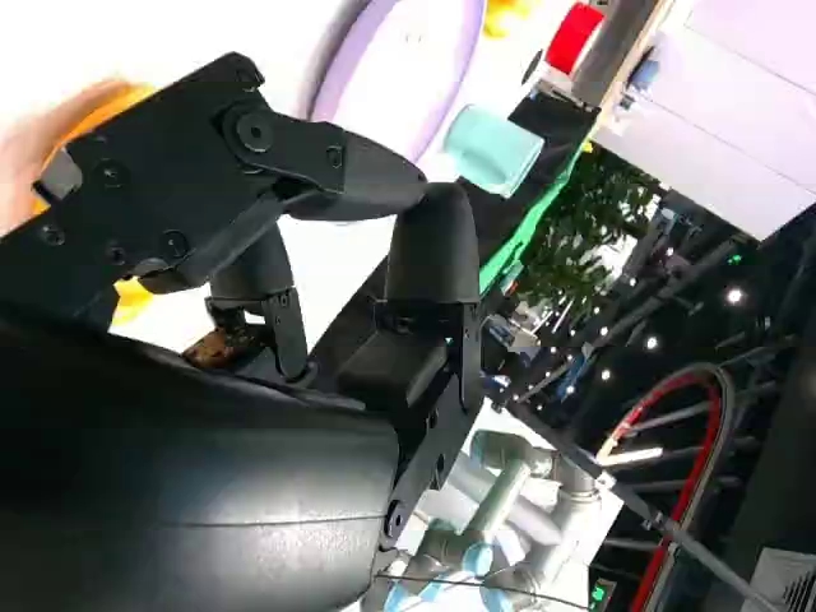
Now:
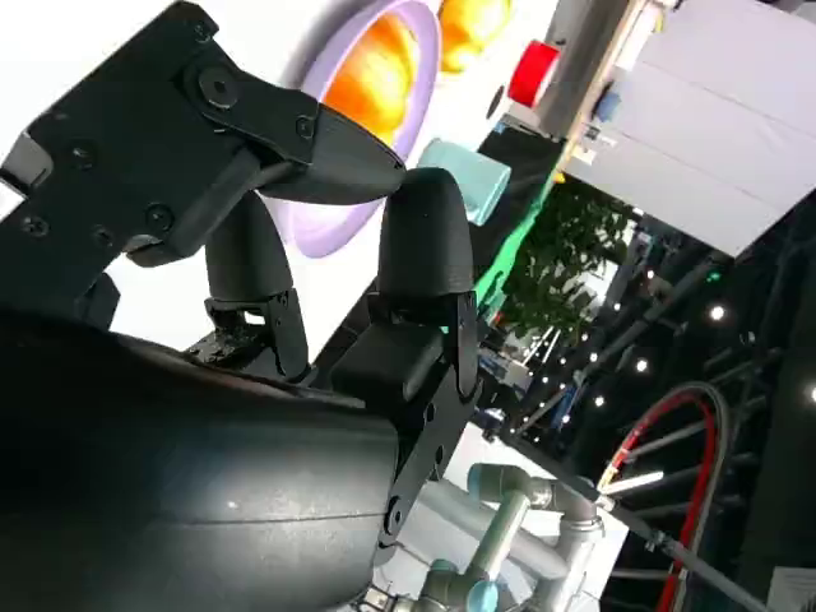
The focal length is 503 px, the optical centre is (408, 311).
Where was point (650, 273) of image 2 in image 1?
[670, 250]
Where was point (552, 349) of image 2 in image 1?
[563, 320]
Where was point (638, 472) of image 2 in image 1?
[637, 447]
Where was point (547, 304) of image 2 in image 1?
[562, 275]
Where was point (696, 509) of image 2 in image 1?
[692, 487]
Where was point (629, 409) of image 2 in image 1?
[634, 385]
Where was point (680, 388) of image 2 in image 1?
[688, 368]
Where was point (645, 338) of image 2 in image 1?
[658, 315]
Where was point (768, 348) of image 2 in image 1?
[783, 335]
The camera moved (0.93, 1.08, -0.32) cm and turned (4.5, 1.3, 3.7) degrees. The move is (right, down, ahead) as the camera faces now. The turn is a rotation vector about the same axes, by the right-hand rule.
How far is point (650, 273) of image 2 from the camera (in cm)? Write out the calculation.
In image 1: (670, 250)
Lens distortion: small
Corrected for the turn = (670, 250) rotated by (-4.5, -1.3, -3.7) degrees = (651, 274)
Disparity in x = 651 - 650 = 1 px, too small to triangulate
Depth ≈ 481.0 cm
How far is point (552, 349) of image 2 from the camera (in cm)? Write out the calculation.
In image 1: (563, 320)
Lens distortion: small
Corrected for the turn = (563, 320) rotated by (-4.5, -1.3, -3.7) degrees = (553, 350)
Disparity in x = 553 - 552 = 1 px, too small to triangulate
Depth ≈ 523.0 cm
